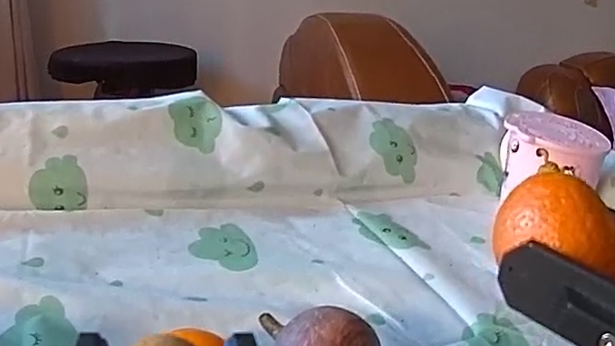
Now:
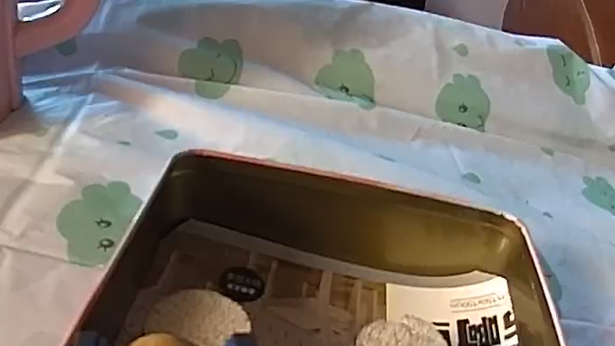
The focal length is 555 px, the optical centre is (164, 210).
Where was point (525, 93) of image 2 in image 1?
[135, 157]
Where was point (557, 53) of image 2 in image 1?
[183, 106]
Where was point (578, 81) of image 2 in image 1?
[207, 128]
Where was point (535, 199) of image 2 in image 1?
[111, 268]
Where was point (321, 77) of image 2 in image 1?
out of view
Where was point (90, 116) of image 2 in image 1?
out of view
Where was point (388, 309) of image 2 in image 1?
out of view
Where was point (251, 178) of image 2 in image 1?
out of view
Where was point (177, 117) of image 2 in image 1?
out of view
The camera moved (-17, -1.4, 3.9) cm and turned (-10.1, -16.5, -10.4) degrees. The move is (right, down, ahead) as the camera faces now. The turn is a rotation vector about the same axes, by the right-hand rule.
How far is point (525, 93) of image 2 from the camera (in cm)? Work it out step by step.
In image 1: (135, 157)
Lens distortion: too large to triangulate
Estimated depth ≈ 35.5 cm
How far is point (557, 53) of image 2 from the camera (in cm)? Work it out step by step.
In image 1: (183, 106)
Lens distortion: too large to triangulate
Estimated depth ≈ 36.9 cm
